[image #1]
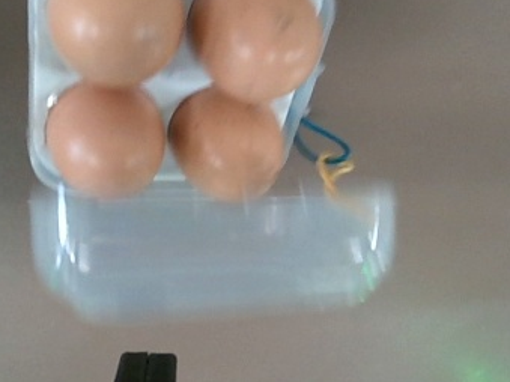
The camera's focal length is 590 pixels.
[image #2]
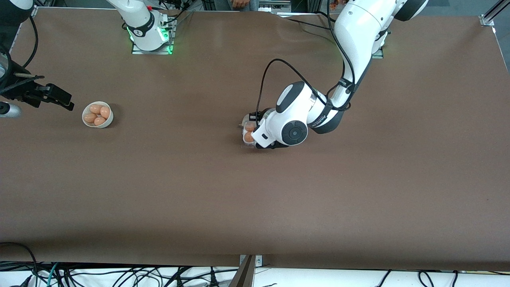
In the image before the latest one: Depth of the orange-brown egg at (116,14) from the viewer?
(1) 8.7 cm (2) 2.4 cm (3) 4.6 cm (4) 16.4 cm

(4) 16.4 cm

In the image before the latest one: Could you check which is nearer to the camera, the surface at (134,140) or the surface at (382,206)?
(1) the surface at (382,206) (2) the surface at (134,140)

(2) the surface at (134,140)

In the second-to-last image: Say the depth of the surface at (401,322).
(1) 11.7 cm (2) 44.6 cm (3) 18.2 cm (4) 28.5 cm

(2) 44.6 cm

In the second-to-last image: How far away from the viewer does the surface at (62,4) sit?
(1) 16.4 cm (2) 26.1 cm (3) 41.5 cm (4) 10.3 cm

(1) 16.4 cm

